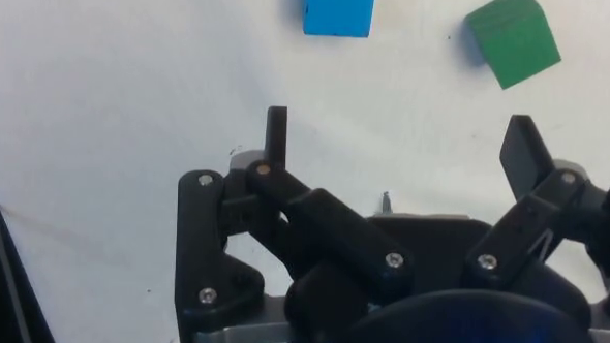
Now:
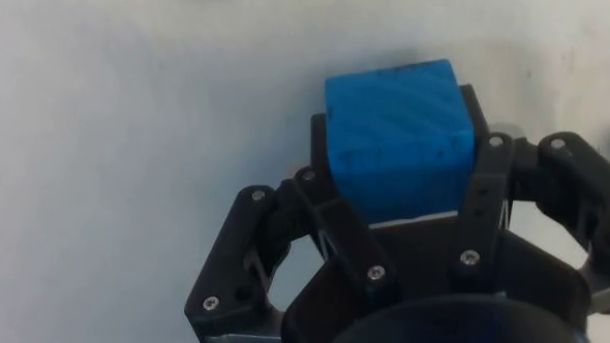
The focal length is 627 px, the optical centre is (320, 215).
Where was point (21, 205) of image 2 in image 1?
[78, 31]
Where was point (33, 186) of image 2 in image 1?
[92, 17]
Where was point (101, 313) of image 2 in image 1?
[109, 134]
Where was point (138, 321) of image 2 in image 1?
[134, 144]
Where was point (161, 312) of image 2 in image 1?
[154, 137]
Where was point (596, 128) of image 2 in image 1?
[450, 22]
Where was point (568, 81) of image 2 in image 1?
out of view
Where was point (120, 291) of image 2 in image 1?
[128, 115]
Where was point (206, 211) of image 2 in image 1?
[207, 52]
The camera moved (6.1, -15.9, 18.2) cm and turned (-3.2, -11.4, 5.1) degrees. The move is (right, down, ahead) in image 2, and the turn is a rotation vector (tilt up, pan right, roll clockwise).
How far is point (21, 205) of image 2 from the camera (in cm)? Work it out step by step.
Same point in image 1: (78, 31)
Lens distortion: small
Corrected for the turn = (78, 31) rotated by (3.2, 11.4, -5.1) degrees = (194, 20)
Disparity in y = 20 − 205 = -185 px
Pixels from centre = 20 − 215 = -195 px
Depth = (focal length × move down − pixels from centre × move ahead) / disparity = (627 × (-15.9) − (-195) × 18.2) / (-185) = (-9969.3 − (-3549)) / (-185) = -6420.3 / (-185) = 34.7 cm
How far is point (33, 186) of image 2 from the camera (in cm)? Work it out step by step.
Same point in image 1: (92, 17)
Lens distortion: small
Corrected for the turn = (92, 17) rotated by (3.2, 11.4, -5.1) degrees = (205, 4)
Disparity in y = 4 − 186 = -182 px
Pixels from centre = 4 − 215 = -211 px
Depth = (focal length × move down − pixels from centre × move ahead) / disparity = (627 × (-15.9) − (-211) × 18.2) / (-182) = (-9969.3 − (-3840.2)) / (-182) = -6129.1 / (-182) = 33.7 cm
